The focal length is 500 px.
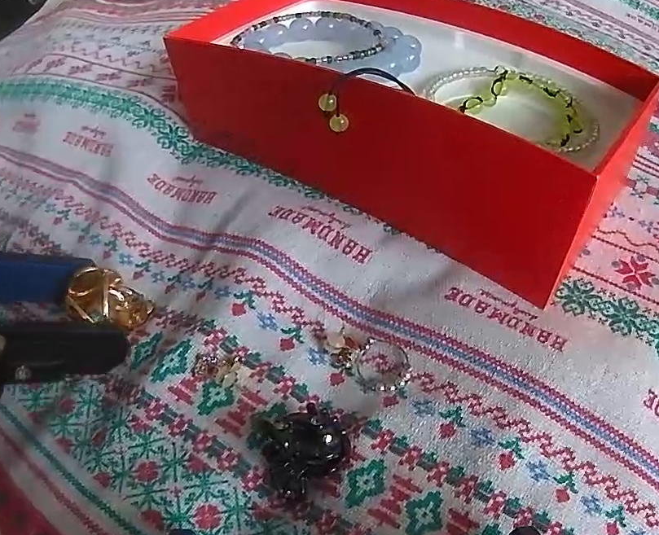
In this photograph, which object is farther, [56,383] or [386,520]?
[56,383]

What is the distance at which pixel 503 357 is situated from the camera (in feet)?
0.47

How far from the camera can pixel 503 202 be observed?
0.14 m

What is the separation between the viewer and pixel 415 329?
0.15m

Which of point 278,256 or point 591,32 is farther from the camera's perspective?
point 591,32

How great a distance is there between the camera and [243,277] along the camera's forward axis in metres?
0.17

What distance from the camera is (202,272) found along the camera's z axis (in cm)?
17.5

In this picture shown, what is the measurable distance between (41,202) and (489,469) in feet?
0.73

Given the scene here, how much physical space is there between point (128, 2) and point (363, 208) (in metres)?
0.34

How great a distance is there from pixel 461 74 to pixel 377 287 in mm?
95

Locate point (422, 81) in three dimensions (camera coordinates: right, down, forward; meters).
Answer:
(0.035, -0.075, 0.187)

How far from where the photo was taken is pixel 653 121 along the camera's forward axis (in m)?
0.22

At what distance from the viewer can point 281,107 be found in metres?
0.18

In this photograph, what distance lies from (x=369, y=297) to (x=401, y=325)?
0.050 feet

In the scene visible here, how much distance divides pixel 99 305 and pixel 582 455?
16.3 cm

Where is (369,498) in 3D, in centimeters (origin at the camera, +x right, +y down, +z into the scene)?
(1.0, 6.0, 12.0)

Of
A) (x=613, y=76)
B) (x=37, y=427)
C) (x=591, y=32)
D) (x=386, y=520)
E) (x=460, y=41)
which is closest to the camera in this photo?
(x=386, y=520)

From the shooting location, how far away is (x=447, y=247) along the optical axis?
0.553 ft

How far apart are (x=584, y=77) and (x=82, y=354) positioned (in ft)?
0.69

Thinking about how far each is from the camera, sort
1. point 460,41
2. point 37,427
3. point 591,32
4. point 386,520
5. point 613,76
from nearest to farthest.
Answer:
point 386,520 → point 37,427 → point 613,76 → point 460,41 → point 591,32

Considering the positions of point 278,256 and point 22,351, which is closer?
point 22,351

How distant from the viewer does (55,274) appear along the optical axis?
0.543ft

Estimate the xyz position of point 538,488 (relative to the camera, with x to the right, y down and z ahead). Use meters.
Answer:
(0.057, 0.057, 0.118)
